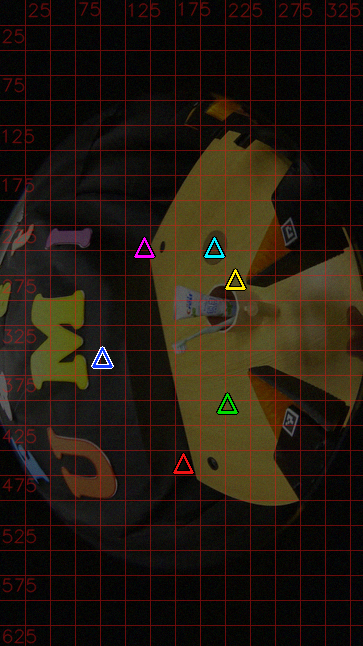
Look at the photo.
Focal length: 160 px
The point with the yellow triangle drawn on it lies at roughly 12 inches from the camera.
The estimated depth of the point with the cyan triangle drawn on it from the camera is 14 inches.
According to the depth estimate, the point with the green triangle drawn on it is 12 inches from the camera.
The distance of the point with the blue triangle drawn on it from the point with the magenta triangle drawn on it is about 22 inches.
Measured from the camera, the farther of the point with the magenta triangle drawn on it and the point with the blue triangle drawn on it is the point with the magenta triangle drawn on it.
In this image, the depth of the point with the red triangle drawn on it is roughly 17 inches.
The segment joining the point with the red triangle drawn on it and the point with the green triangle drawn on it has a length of 15 inches.
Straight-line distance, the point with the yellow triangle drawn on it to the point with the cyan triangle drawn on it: 4 inches.
